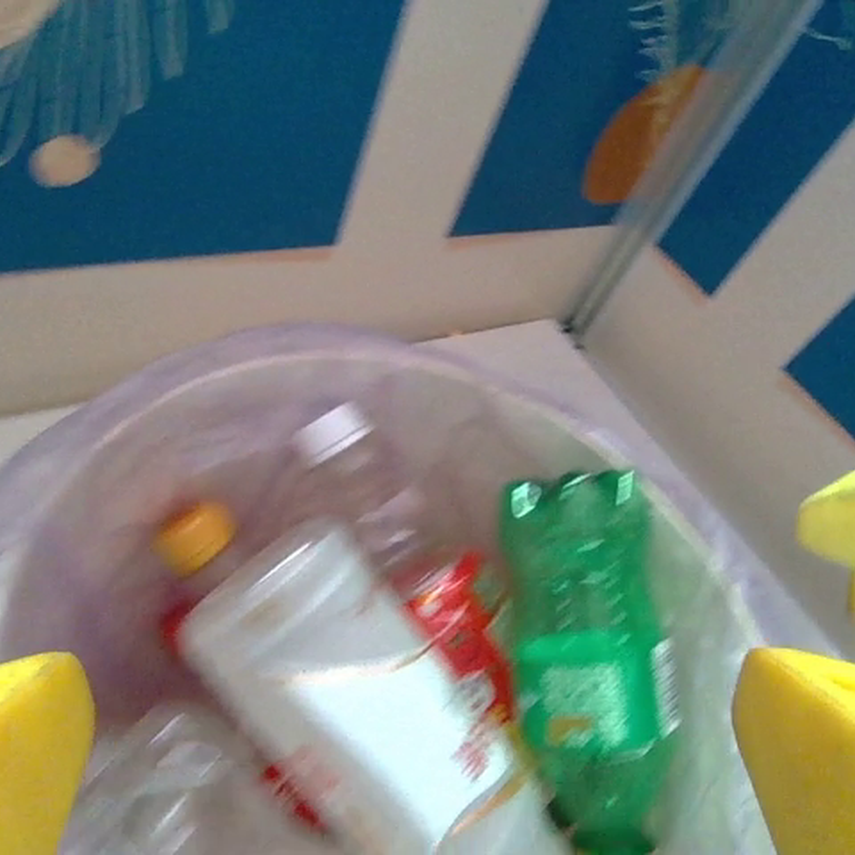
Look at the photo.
Q1. If this photo were flipped top to bottom, would the white-labelled bottle at x=366, y=713 appear to the left or right of the green bottle at x=586, y=658? Format: JSON
A1. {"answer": "left"}

Q2. Sweeping across the image from its left edge, which of the green bottle at x=586, y=658 or the white-labelled bottle at x=366, y=713 would the gripper draw level with first? Format: JSON
A2. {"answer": "the white-labelled bottle"}

